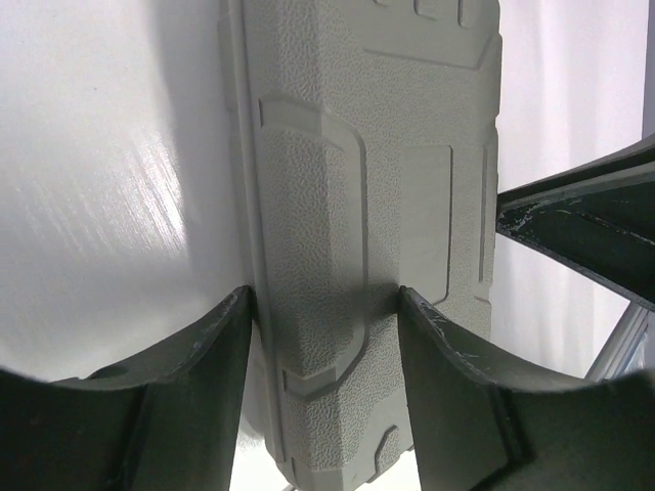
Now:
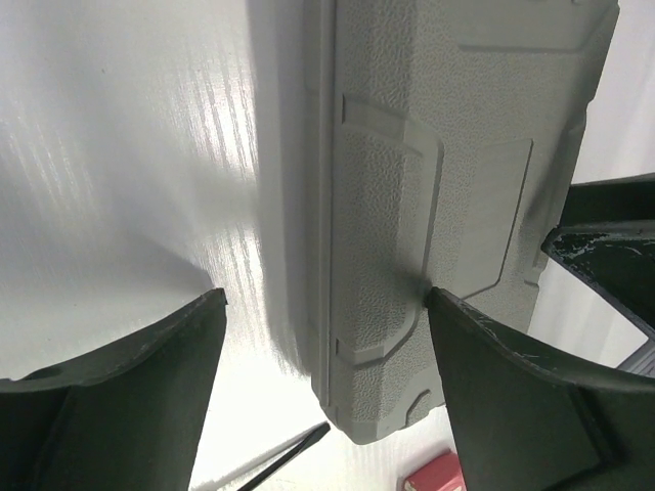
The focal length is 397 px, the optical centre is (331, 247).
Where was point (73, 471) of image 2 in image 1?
on the gripper
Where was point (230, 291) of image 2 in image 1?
hidden
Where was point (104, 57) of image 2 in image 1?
out of view
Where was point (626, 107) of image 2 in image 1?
[535, 78]
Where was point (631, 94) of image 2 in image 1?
[535, 66]
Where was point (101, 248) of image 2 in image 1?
[28, 305]
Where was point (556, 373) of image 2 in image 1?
on the gripper
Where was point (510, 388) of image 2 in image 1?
on the gripper
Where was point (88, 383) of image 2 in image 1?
on the gripper
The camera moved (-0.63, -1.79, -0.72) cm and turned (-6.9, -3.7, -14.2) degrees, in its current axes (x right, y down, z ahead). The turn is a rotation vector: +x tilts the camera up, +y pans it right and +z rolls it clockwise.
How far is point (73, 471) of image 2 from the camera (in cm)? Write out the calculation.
Match in image 1: it moves with the camera, so can't triangulate
Estimated depth ≈ 6.4 cm
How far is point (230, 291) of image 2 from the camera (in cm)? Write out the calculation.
Match in image 1: hidden, so can't triangulate
Estimated depth ≈ 15.4 cm
